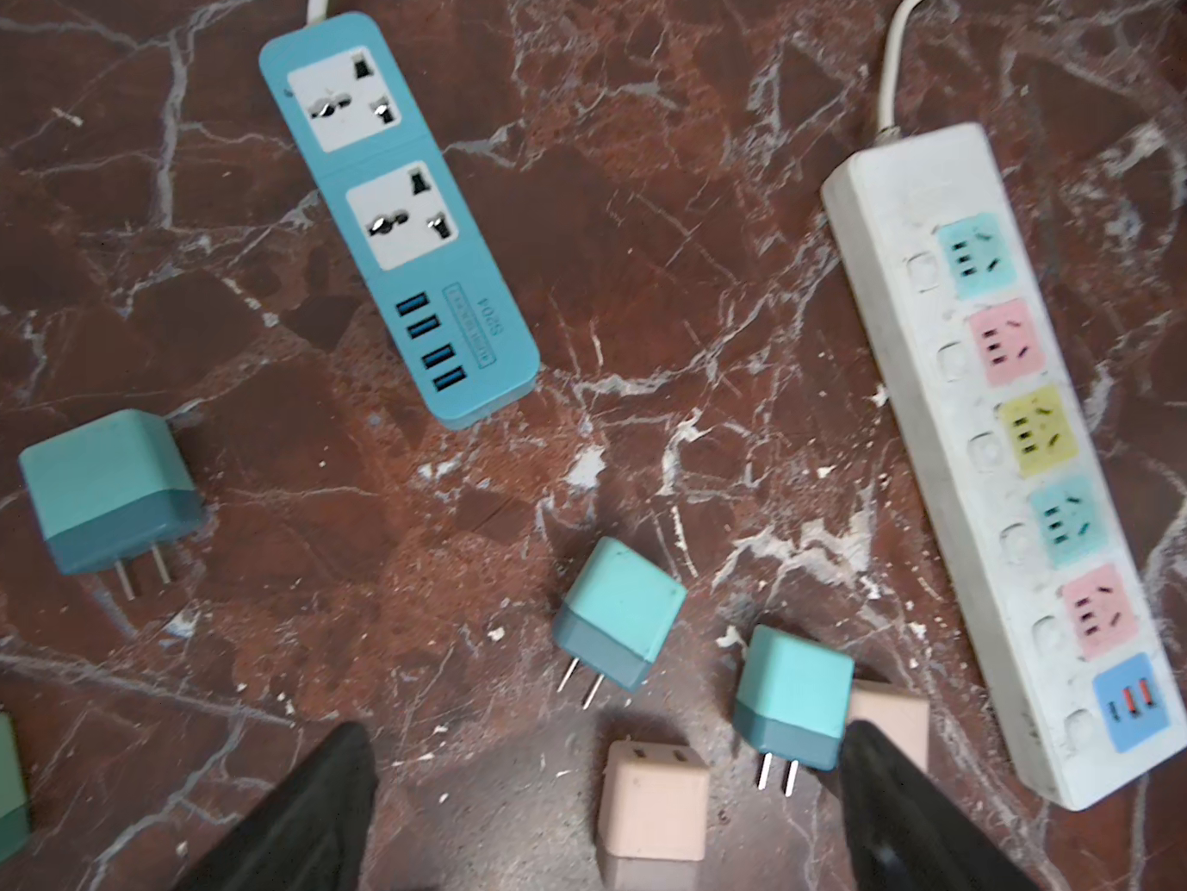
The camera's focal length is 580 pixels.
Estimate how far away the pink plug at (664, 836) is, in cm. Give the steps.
Physical span ~ 4.3 cm
Endpoints: (598, 830), (704, 840)
Span in the image = sqrt((704 - 598)**2 + (840 - 830)**2) = 106 px
Distance = focal length * physical span / span in the image = 580 * 4.3 / 106 = 23.5 cm
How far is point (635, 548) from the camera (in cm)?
26.8
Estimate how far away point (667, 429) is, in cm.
27.6
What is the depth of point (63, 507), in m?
0.205
